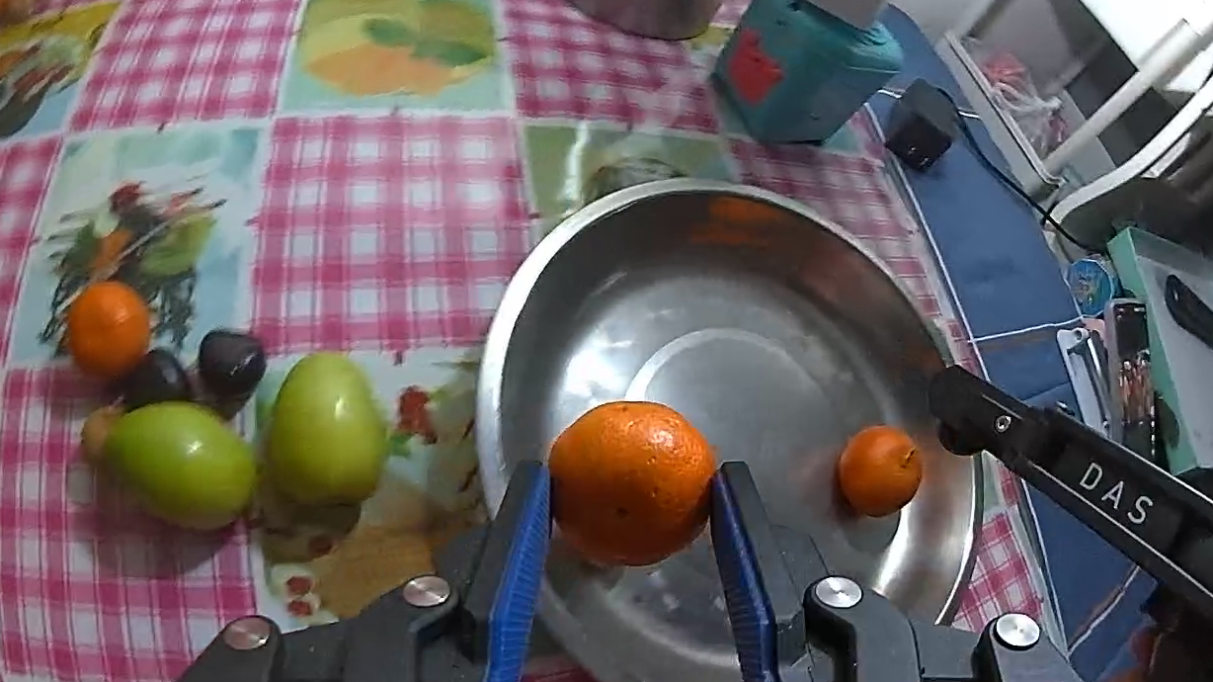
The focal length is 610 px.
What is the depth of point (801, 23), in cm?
28.1
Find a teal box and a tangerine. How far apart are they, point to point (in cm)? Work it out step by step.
Teal box: at (791, 69), depth ~ 29.9 cm
Tangerine: at (632, 467), depth ~ 11.3 cm
Offset across the image ~ 18.4 cm
Depth offset = 29.9 - 11.3 = 18.6 cm
Distance = sqrt(offset across the image**2 + depth offset**2) = sqrt(18.4**2 + 18.6**2) = 26.2 cm
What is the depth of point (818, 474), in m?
0.254
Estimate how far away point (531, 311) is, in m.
0.214
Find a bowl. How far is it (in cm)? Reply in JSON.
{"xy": [720, 301], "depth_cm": 27.8}
